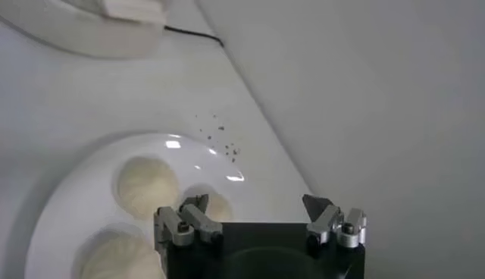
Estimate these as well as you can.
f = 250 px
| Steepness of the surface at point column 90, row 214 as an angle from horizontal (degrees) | 14 |
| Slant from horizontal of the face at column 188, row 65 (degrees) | 0 |
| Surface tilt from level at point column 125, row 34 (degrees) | 80 |
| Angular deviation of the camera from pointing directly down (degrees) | 48 |
